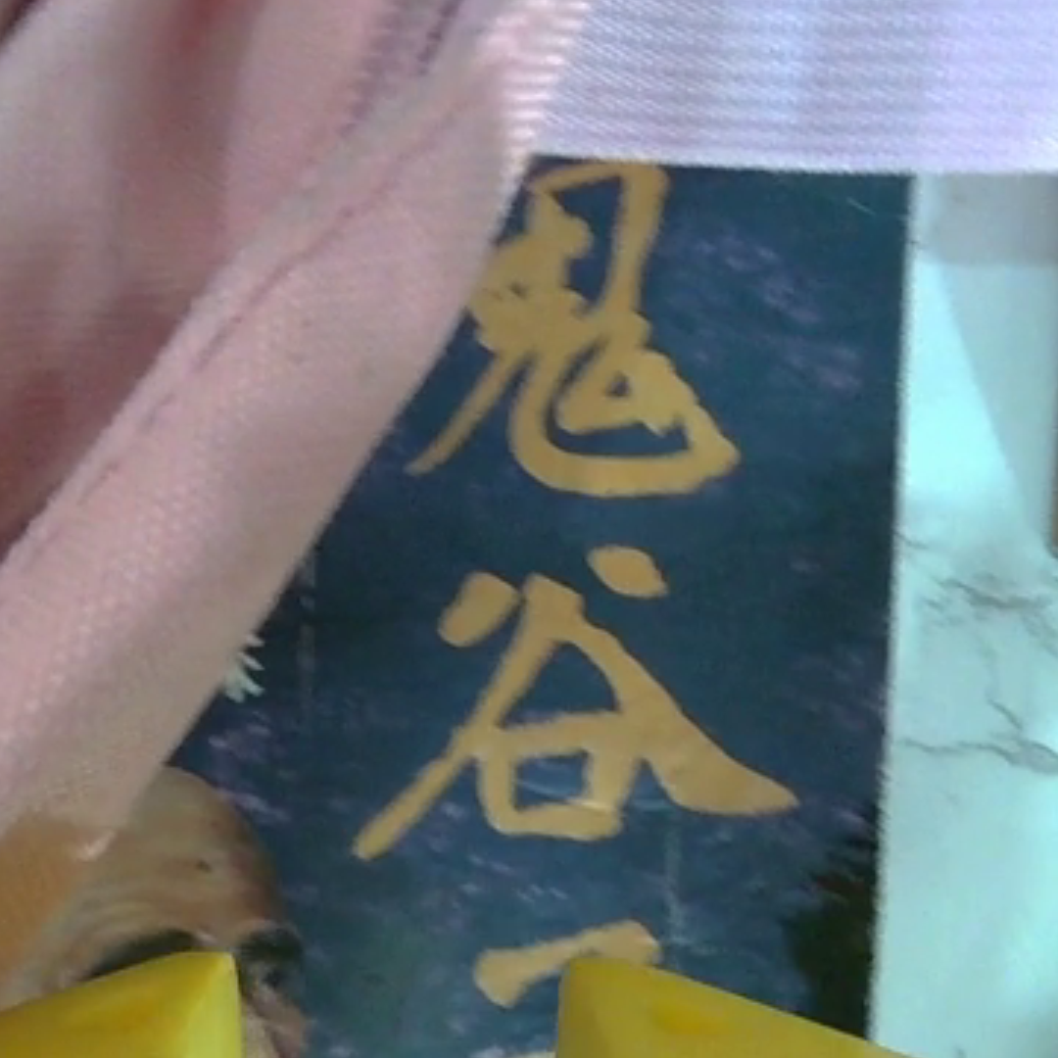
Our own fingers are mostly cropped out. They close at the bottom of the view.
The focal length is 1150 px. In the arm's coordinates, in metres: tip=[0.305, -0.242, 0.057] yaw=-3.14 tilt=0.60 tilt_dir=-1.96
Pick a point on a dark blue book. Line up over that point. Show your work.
Dark blue book: pixel (559, 721)
Where the gripper would land: (330, 938)
Gap right in the image ≈ 0.026 m
Gap up in the image ≈ 0.024 m
Image right, in the arm's axes = (cos(yaw), sin(yaw)) = (cos(-3.14), sin(-3.14)) = (-1.000, -0.002)
Image up, in the arm's axes = (-sin(yaw), cos(yaw)) = (0.002, -1.000)
Move = gap right × image right + gap up × image up = 0.026 × (-1.000, -0.002) + 0.024 × (0.002, -1.000) = (-0.026, -0.024) m
Goal = tip + move = (0.305, -0.242) + (-0.026, -0.024) = (0.279, -0.266) m
Distance to move = √((-0.026)² + (-0.024)²) = 0.035 m
Lined up before moving (within 0.02 m)? 0.035 ≥ 0.02, so no
